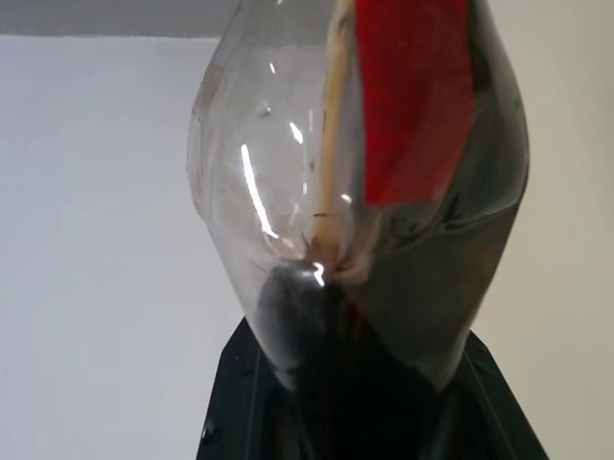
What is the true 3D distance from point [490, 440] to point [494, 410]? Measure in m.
0.005 metres.
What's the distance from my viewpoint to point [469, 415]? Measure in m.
0.064 metres.
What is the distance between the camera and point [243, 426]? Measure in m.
0.056 metres.
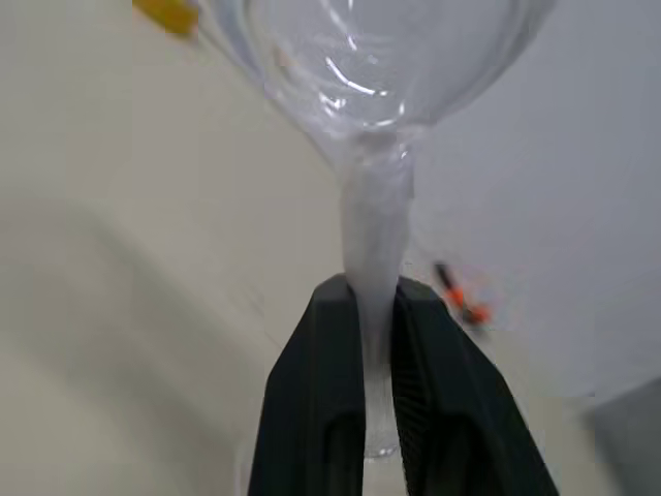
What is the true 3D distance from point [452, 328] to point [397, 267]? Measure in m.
0.018 metres.
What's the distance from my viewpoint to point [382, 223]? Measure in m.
0.091 metres.
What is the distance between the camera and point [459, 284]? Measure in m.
0.641 metres.
